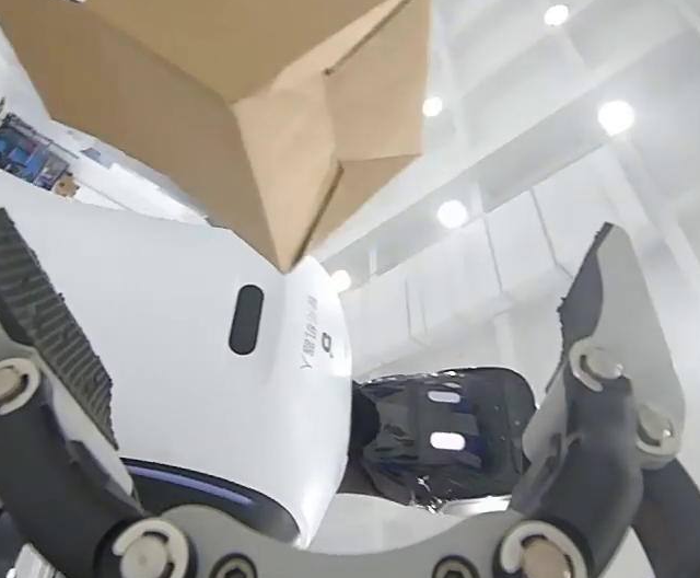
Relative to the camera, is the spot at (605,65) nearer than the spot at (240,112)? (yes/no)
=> no
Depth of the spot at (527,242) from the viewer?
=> around 4.96 m
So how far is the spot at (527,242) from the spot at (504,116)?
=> around 1.67 m
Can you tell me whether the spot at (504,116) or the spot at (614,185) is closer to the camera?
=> the spot at (614,185)
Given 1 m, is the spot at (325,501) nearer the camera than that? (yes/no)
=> yes
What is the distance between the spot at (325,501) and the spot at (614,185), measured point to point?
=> around 4.77 m
